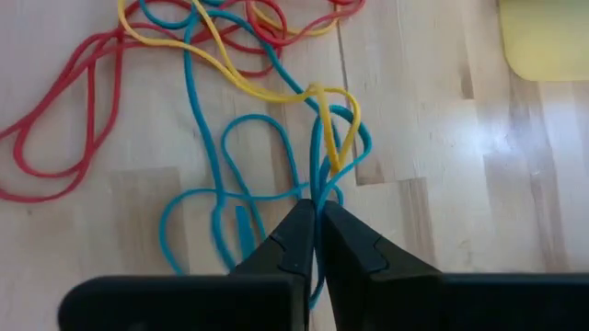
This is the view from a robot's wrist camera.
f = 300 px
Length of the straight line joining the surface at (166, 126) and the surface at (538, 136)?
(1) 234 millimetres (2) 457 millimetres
1
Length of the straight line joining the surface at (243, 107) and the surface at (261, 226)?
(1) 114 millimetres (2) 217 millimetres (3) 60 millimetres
3
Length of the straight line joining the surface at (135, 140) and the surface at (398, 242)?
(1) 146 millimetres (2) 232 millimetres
1
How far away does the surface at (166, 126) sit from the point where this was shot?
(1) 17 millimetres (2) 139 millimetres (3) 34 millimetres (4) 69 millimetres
2
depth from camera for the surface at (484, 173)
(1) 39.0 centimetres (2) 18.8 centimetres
2
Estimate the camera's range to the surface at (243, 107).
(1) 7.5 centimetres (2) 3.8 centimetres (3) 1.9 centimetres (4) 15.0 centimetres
4
